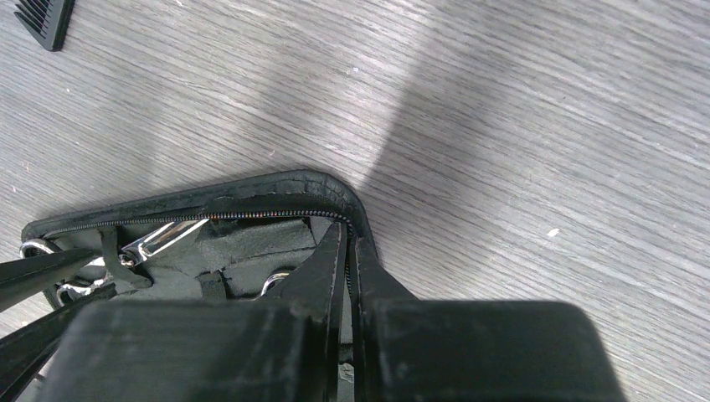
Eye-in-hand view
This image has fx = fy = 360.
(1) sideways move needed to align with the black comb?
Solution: Left by 132 mm.
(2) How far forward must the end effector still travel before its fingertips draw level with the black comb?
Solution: ~74 mm.
